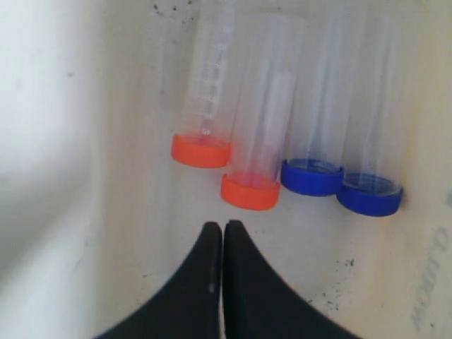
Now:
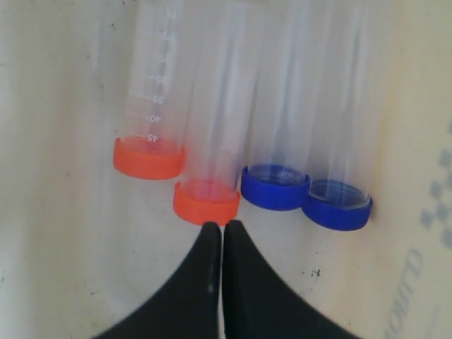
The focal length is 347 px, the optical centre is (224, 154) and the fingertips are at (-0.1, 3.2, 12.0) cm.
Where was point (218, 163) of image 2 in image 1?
[260, 155]
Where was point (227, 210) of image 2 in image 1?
[267, 196]
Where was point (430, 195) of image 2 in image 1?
out of view
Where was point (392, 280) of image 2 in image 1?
[421, 260]
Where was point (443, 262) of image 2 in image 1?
out of view
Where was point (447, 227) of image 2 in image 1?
out of view
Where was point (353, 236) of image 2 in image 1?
[385, 225]
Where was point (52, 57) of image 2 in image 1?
[126, 67]
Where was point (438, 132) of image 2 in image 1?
out of view
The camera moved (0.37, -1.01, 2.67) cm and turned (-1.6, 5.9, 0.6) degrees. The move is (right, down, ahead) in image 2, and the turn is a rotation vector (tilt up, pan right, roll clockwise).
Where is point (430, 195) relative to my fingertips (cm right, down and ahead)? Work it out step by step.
Match in image 1: out of view, so can't triangulate
Depth ≈ 13.9 cm
Right of the camera ≈ 8.1 cm
Down from the camera ≈ 1.6 cm
From the fingertips = (right, down, depth) - fingertips = (8.1, 1.6, 13.9) - (-0.1, 3.2, 12.0) = (8.2, -1.6, 1.9) cm
If I closed now, would that point be between the fingertips? no
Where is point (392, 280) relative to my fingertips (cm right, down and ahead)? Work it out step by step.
Match in image 1: (421, 260)
Lens distortion: small
With the camera's turn undone = (421, 260) rotated by (1.6, -5.9, -0.6) degrees = (376, 243)
Shift in y = 243 - 280 = -37 px
Pixels from centre = 243 - 154 = 89 px
Depth = (focal length · move down - pixels from centre · move ahead) / shift = (347 · (-1.01) - 89 · 2.67) / (-37) = (-350.47 - 237.63) / (-37) = -588.1 / (-37) = 15.9 cm
Right of the camera = (x - centre x) · depth / focal length = (392 - 224) · 15.9 / 347 = 7.7 cm
Down from the camera = (y - centre y) · depth / focal length = (280 - 154) · 15.9 / 347 = 5.8 cm
From the fingertips = (right, down, depth) - fingertips = (7.7, 5.8, 15.9) - (-0.1, 3.2, 12.0) = (7.8, 2.6, 3.9) cm
If I closed now, would that point be between the fingertips? no
